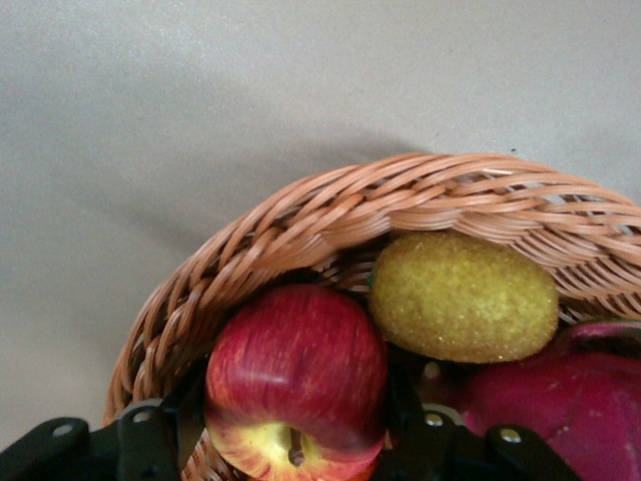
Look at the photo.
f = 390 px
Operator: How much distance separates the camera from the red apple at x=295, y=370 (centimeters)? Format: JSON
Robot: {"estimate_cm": 11.8}
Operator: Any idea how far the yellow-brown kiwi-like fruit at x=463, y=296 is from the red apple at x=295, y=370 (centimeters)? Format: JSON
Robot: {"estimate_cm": 5.9}
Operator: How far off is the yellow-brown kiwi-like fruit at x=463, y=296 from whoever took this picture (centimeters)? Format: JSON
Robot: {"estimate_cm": 12.7}
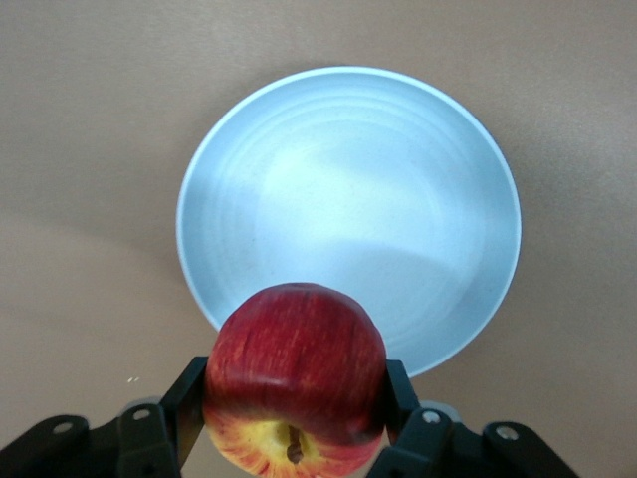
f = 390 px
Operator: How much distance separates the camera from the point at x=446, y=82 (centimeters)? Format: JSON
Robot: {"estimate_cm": 21.3}
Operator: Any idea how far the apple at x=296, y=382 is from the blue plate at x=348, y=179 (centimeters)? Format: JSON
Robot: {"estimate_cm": 14.0}
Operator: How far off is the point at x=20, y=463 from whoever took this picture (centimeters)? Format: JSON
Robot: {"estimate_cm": 8.9}
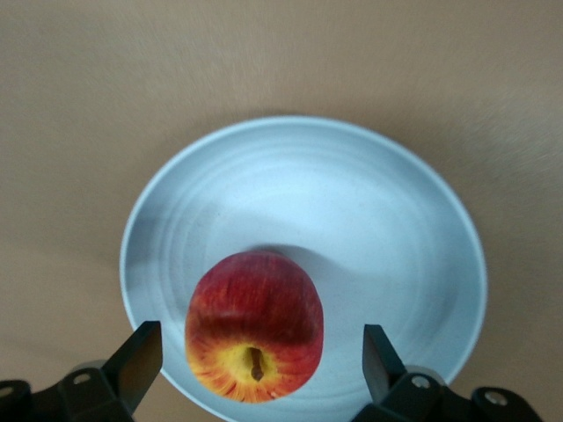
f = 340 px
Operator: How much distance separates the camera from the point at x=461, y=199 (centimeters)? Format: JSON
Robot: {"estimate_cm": 18.5}
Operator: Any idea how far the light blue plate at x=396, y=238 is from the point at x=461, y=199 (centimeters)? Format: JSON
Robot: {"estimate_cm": 4.2}
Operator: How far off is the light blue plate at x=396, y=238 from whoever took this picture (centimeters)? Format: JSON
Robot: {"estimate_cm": 18.6}
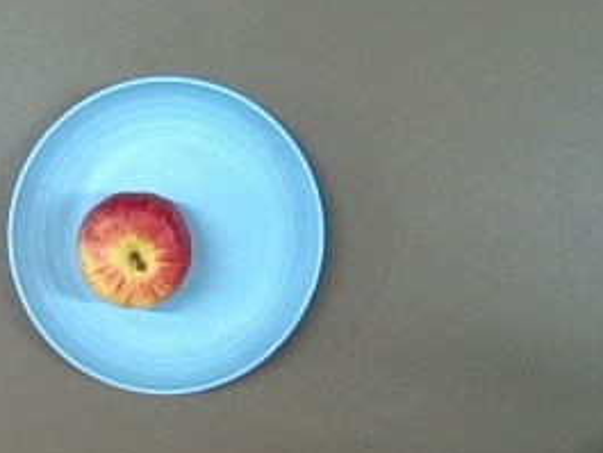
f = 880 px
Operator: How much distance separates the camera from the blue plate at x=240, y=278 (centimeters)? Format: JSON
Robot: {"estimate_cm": 57.2}
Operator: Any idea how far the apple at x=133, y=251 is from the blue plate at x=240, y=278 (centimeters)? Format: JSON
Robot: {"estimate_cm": 8.7}
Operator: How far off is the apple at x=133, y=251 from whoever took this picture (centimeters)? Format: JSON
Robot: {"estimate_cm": 50.9}
